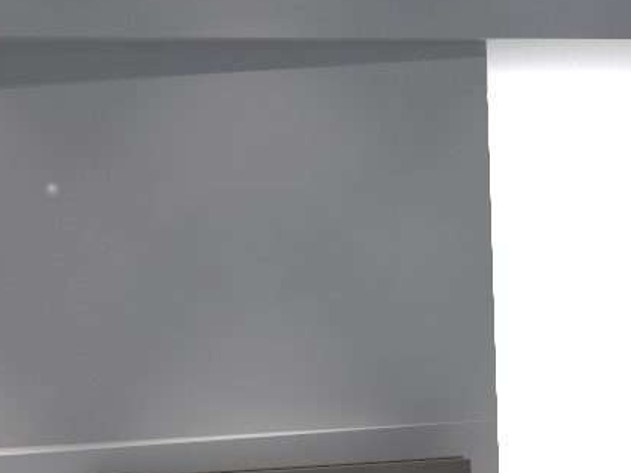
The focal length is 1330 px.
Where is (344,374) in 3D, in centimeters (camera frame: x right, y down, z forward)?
(8, 39, 378)

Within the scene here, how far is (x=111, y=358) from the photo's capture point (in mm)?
3637

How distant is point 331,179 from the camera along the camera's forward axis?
3.79 m

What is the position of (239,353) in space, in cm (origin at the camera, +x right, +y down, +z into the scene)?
(-21, 33, 372)

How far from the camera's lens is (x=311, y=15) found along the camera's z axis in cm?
375

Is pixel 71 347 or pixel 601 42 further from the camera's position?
pixel 601 42

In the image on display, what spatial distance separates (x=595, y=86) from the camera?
4.99 m

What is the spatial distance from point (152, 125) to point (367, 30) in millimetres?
660

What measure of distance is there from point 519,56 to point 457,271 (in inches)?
30.9

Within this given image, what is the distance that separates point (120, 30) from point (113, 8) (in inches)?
2.5

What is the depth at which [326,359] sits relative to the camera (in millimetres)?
3769

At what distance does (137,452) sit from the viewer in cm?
352

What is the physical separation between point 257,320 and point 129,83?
2.44 feet

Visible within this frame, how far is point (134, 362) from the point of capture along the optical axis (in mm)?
3648

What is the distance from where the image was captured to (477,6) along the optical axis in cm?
387

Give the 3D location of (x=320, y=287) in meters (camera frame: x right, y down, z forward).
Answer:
(0.01, 0.15, 3.77)

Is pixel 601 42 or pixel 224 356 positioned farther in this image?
pixel 601 42

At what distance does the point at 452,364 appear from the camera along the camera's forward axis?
3.85 m

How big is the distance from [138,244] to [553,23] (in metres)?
1.36

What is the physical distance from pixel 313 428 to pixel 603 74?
1758 mm
